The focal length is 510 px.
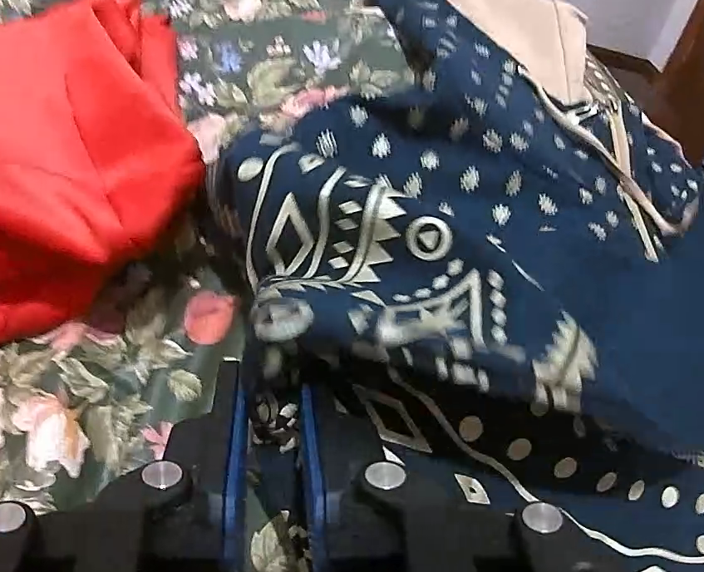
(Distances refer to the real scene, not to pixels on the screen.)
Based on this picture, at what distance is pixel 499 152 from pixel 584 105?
0.361 ft

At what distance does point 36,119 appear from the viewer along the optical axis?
198 mm

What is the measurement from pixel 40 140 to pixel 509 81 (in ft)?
0.896

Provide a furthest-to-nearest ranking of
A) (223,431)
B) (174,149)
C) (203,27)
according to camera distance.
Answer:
(203,27), (174,149), (223,431)

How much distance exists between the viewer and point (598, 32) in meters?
1.679

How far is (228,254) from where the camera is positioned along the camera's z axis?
223mm

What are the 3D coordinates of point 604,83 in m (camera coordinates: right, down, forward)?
(0.297, -0.220, 0.500)

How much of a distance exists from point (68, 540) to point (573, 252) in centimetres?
23.7

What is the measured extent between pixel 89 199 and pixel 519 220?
0.195 metres

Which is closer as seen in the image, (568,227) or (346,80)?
(568,227)

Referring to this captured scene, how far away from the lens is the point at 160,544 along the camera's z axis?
6.5 cm

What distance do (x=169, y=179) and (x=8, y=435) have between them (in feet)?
0.401

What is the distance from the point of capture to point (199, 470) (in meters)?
0.082

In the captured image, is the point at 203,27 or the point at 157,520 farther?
the point at 203,27

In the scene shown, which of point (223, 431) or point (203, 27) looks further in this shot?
point (203, 27)

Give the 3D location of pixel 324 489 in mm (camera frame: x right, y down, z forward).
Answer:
(-4, 34, 80)

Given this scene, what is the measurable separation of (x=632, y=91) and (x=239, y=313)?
6.706 ft

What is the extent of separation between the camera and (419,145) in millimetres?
246

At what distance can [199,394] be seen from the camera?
18.3 cm

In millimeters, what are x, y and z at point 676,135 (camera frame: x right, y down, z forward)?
(1264, -532, 1600)

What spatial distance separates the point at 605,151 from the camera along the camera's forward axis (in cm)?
28.4

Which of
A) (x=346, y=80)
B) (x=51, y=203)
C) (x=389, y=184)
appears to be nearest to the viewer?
(x=51, y=203)

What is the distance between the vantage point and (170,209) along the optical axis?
176mm
